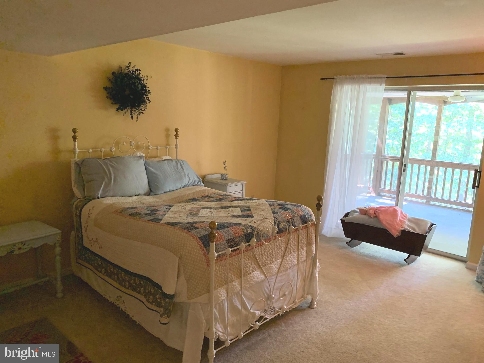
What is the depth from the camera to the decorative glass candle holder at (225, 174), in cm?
491.2
